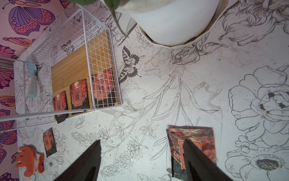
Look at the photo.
Sideways distance, fingertips to the red tea bag at (195, 136)?
right: 9.3 cm

